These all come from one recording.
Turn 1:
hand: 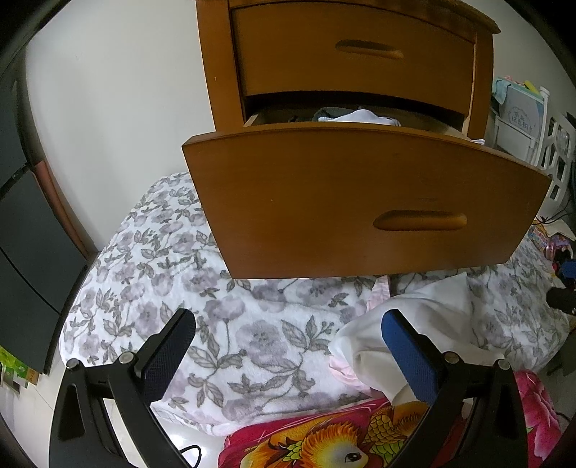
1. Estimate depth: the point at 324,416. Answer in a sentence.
The z-distance from the camera to the point at 324,416 is 172 mm.
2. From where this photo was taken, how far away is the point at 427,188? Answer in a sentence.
The camera is separated from the point at 427,188 by 144 mm.
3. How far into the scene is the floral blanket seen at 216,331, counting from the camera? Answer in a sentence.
From the viewpoint of this photo, the floral blanket seen at 216,331 is 311 mm away.
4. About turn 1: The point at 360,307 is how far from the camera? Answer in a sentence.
Measured from the camera, the point at 360,307 is 321 mm away.
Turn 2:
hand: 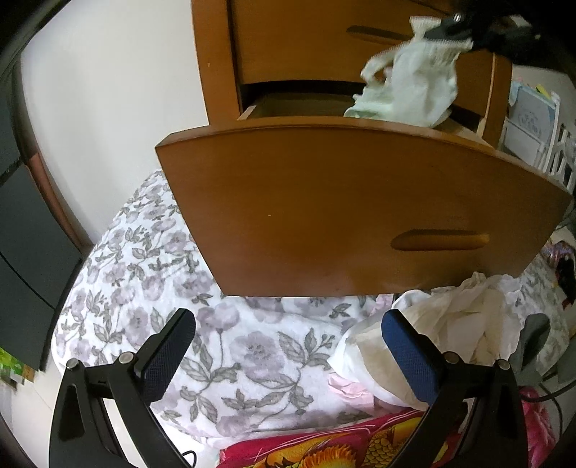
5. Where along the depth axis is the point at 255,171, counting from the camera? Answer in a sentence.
The point at 255,171 lies at roughly 108 mm from the camera.
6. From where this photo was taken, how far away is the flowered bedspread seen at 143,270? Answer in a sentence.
In this image, the depth of the flowered bedspread seen at 143,270 is roughly 386 mm.
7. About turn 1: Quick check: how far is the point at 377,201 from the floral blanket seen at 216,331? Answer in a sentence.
From the point at 377,201 to the floral blanket seen at 216,331 it is 288 mm.
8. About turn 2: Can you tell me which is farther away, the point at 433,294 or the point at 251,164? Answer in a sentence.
Between the point at 433,294 and the point at 251,164, the more distant from the lens is the point at 433,294.
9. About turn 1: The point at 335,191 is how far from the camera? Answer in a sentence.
Looking through the camera, the point at 335,191 is about 154 mm away.
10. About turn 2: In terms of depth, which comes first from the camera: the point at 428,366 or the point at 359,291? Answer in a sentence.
From the camera's viewpoint, the closer of the point at 428,366 and the point at 359,291 is the point at 428,366.
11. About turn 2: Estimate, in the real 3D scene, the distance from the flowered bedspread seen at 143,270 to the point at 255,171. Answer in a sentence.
The Euclidean distance from the flowered bedspread seen at 143,270 to the point at 255,171 measures 405 mm.
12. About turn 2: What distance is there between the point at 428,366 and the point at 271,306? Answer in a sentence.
The real-world distance between the point at 428,366 and the point at 271,306 is approximately 281 mm.
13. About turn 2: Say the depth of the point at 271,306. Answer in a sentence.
The picture puts the point at 271,306 at a depth of 326 mm.
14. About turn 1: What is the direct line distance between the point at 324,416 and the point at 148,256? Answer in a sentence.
Taking depth into account, the point at 324,416 and the point at 148,256 are 469 mm apart.
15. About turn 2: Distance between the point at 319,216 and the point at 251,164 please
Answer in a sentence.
Taking depth into account, the point at 319,216 and the point at 251,164 are 50 mm apart.
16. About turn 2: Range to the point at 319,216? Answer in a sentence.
The point at 319,216 has a depth from the camera of 129 mm.
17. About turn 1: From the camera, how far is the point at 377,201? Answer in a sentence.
The depth at the point at 377,201 is 159 mm.
